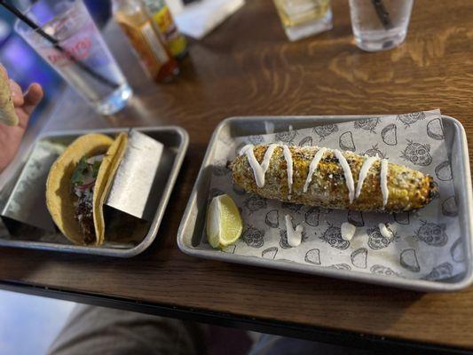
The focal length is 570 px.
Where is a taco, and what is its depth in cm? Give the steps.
Pixel: (83, 186)
Endpoints: (69, 239), (98, 134)
Apparent size = √((98 − 69)² + (239 − 134)²) = 109 px
True size ≈ 10.2 cm
Depth = focal length × true size ÷ apparent size = 570 × 10.2 ÷ 109 = 53.3 cm
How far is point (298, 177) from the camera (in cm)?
47.7
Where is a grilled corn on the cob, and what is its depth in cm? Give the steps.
Pixel: (330, 178)
Endpoints: (231, 166), (435, 193)
Apparent size = √((435 − 231)² + (193 − 166)²) = 206 px
True size ≈ 16.8 cm
Depth = focal length × true size ÷ apparent size = 570 × 16.8 ÷ 206 = 46.5 cm
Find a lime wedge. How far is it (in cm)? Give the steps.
Pixel: (223, 222)
Endpoints: (223, 247), (224, 194)
Apparent size = √((224 − 223)² + (247 − 194)²) = 53 px
True size ≈ 4.4 cm
Depth = focal length × true size ÷ apparent size = 570 × 4.4 ÷ 53 = 47.3 cm
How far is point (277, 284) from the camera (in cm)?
45.4
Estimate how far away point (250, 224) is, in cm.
49.6
